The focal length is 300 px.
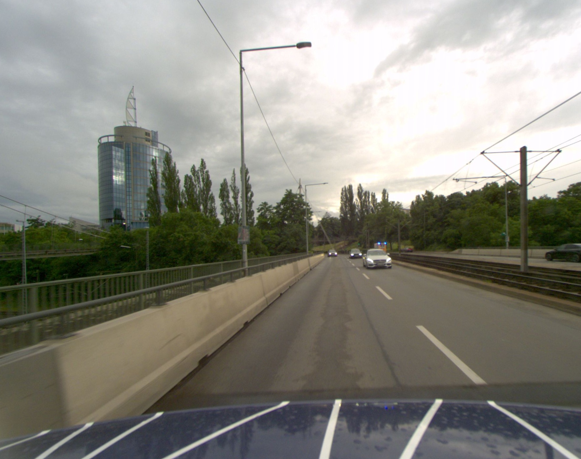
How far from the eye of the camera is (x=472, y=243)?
162 feet

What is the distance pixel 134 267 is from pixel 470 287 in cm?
5944

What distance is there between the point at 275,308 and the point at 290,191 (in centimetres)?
7065

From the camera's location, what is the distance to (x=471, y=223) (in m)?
48.6

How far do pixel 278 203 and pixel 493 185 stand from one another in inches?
2125

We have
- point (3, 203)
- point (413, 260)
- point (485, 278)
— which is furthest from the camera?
point (3, 203)

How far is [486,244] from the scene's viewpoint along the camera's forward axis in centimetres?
4538

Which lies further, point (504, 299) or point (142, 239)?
point (142, 239)

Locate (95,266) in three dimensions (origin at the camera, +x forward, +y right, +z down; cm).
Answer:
(5940, -3399, 690)

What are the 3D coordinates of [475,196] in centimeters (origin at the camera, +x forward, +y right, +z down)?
(6542, 4426, -813)

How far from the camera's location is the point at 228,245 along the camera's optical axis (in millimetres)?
52507

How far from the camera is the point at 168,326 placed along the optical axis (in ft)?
12.7

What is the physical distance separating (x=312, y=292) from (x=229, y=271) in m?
3.39

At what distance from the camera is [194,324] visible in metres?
4.48

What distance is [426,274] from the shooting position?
15.5m

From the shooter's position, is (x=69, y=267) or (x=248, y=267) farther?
(x=69, y=267)

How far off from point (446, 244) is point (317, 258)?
151 feet

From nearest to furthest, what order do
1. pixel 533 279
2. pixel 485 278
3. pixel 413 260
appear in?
pixel 533 279, pixel 485 278, pixel 413 260

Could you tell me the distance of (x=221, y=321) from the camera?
5.34 meters

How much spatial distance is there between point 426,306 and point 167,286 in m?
6.77

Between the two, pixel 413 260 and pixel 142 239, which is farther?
pixel 142 239

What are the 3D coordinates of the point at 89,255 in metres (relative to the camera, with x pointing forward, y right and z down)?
(65.74, -38.53, 5.32)

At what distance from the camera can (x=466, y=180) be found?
1391cm
